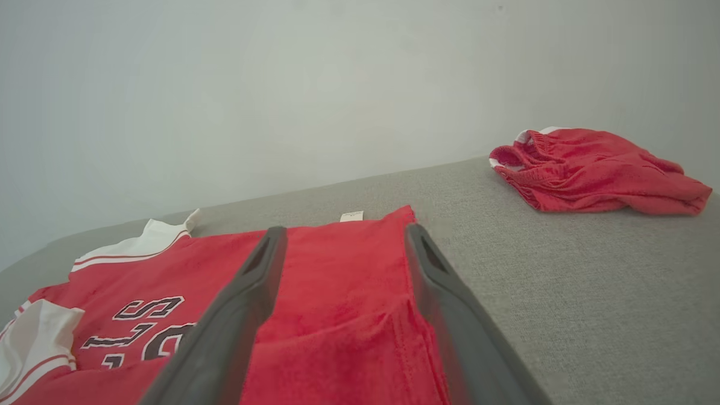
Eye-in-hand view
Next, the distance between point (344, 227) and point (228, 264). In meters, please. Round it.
I get 0.13 meters.
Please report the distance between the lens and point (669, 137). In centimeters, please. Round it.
60 centimeters or so.
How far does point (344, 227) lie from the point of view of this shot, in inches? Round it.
The depth is 13 inches.
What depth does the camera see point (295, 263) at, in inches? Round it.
That's 11 inches.
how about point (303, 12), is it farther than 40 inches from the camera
Nope.
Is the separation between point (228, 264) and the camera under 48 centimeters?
Yep.
